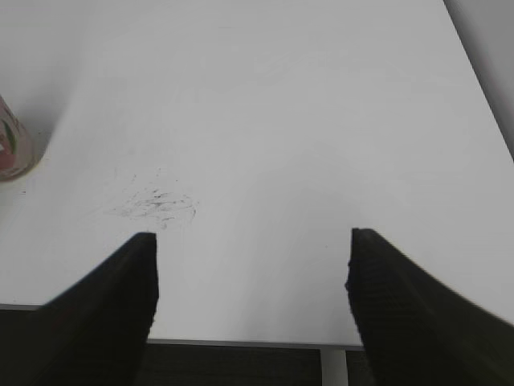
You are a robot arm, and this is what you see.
Question: Would the gripper still be short of the bottle after advancing 40 centimetres in the direction it points? Return a boolean.
Answer: false

Question: Operator check: the bottle left or right of TCP?
Answer: left

